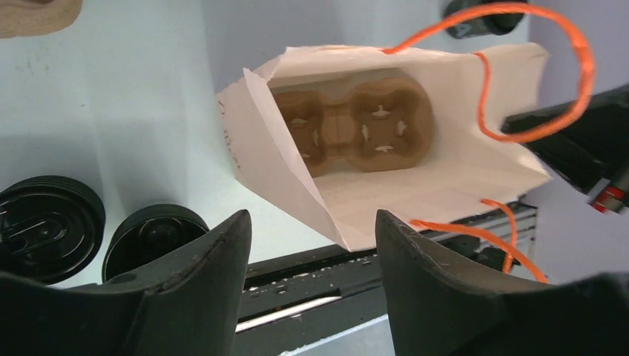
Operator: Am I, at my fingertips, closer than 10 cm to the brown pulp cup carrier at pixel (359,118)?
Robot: No
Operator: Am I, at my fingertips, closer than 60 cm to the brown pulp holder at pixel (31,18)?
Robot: Yes
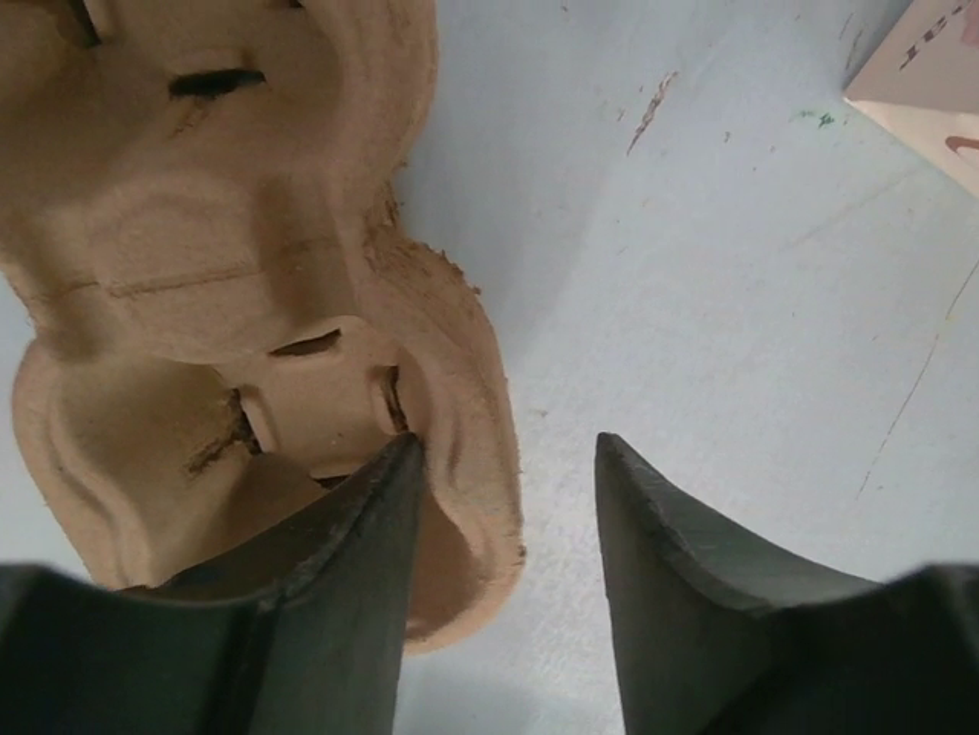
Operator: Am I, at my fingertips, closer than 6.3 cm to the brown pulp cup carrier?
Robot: No
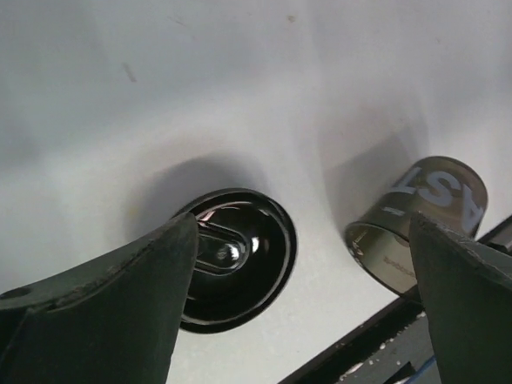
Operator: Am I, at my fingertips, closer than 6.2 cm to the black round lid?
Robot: No
